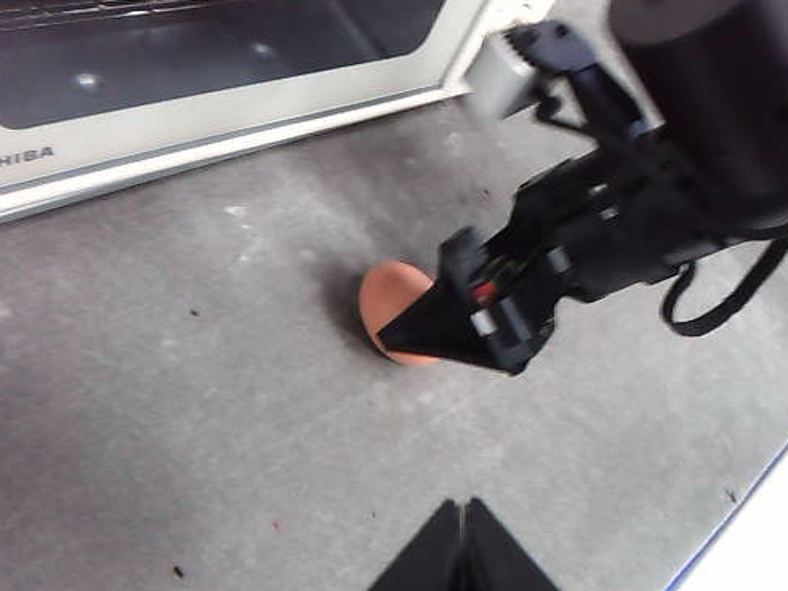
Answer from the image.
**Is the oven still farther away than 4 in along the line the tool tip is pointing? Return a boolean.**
true

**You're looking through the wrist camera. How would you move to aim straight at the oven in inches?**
5.6 in left, 2.7 in up

